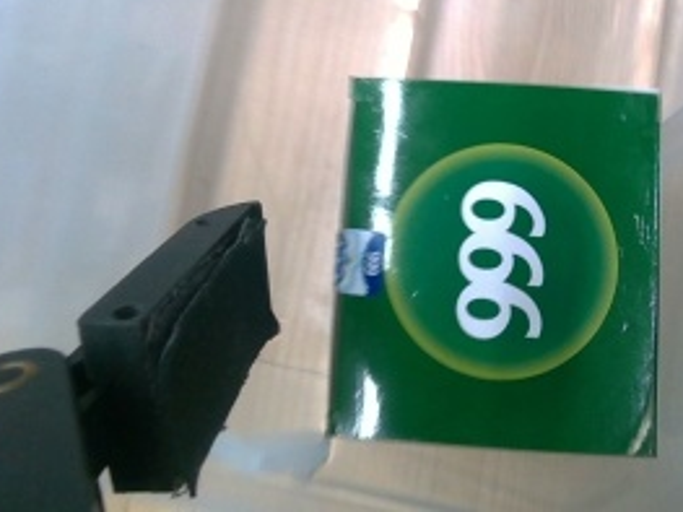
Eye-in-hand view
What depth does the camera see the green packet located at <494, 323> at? ~127 mm
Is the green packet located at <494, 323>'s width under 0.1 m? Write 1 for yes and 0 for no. 1
